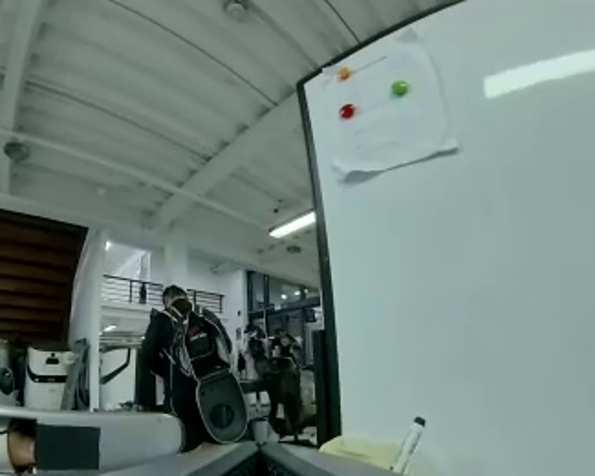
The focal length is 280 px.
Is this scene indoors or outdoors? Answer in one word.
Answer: Indoors
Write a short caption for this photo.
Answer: A person with a backpack in a workshop-like space
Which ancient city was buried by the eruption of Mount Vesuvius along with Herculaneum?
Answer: Pompeii
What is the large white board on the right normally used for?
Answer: writing and displaying notes
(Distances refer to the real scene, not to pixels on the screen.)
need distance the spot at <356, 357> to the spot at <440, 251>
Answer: About 184 mm apart.
